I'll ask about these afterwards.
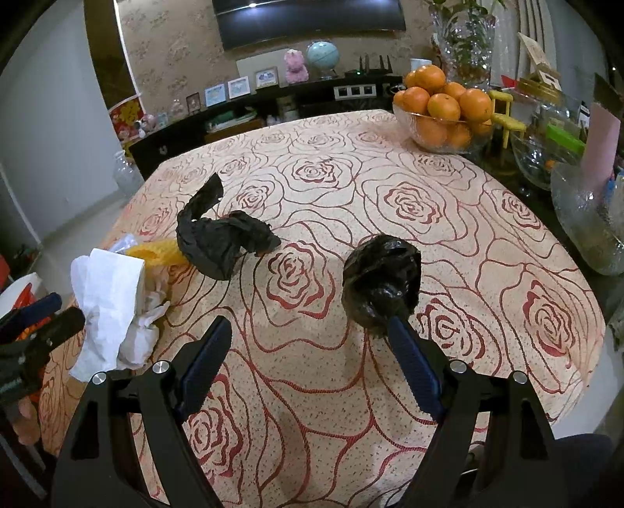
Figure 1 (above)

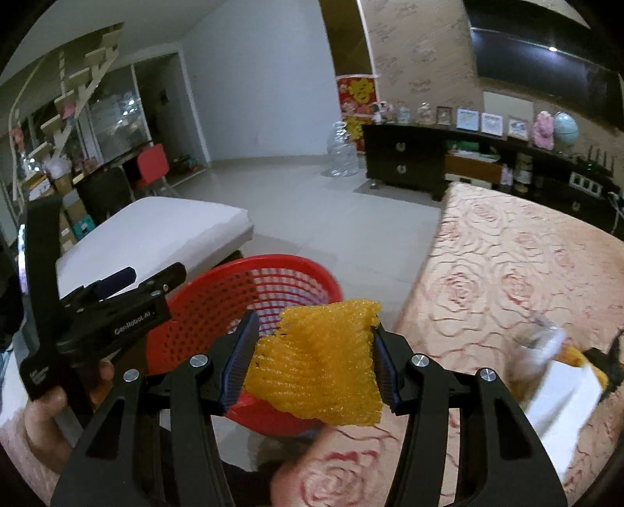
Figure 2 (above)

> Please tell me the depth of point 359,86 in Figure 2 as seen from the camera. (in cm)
Approx. 146.5 cm
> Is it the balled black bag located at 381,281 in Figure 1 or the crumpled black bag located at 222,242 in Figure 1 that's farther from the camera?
The crumpled black bag
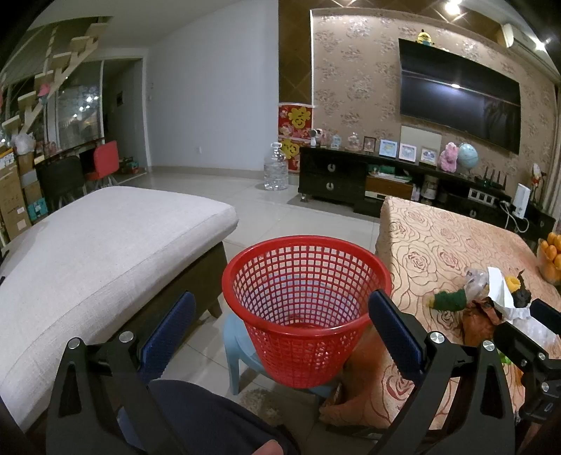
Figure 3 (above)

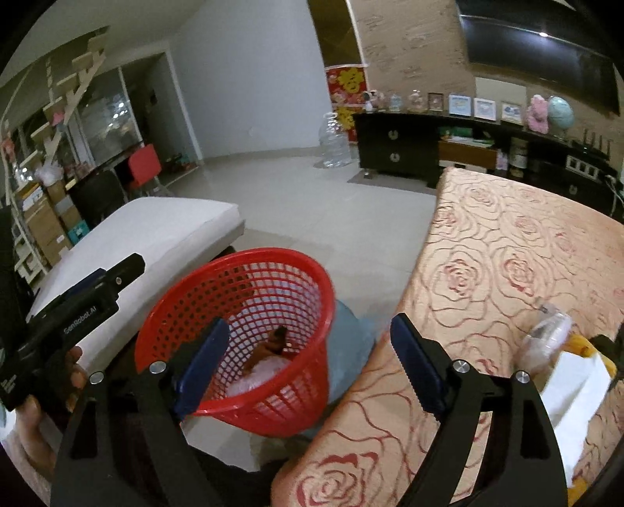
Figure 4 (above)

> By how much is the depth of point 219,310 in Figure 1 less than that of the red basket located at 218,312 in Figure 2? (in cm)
12.8 cm
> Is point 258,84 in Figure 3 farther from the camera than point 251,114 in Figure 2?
No
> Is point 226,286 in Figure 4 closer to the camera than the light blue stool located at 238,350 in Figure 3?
Yes
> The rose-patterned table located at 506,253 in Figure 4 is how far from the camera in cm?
Approx. 26.5 cm
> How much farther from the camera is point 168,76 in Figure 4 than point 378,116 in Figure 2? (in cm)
108.2 cm
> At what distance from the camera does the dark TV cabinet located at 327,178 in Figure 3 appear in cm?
Approx. 151.3 cm
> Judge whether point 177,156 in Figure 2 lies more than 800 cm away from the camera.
No
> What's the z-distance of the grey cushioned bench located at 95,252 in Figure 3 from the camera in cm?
Approx. 32.7 cm
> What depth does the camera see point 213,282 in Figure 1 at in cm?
Approx. 20.3 cm
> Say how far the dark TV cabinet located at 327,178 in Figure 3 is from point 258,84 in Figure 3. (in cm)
Approx. 125.5 cm
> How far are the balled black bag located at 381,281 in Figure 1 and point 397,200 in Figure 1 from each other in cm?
Approx. 15.0 cm
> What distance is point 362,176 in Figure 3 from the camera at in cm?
Approx. 141.8 cm
